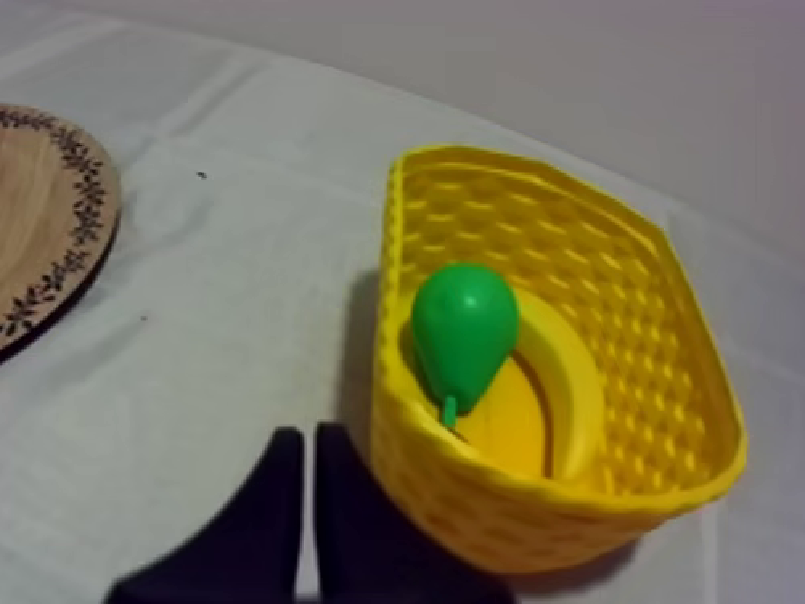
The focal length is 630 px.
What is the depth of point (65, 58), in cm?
54.8
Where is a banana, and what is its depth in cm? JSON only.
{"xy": [566, 387], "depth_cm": 34.2}
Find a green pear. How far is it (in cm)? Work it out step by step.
Pixel: (463, 328)
Endpoints: (425, 383), (496, 271)
Span in the image = √((496 − 425)² + (383 − 271)²) = 133 px
Real span ≈ 7.2 cm
Distance from the camera = focal length × real span ÷ span in the image = 630 × 7.2 ÷ 133 = 34.1 cm
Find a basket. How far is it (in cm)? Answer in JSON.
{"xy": [646, 289], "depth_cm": 34.3}
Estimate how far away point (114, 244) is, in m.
0.38
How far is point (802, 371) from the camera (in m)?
0.45
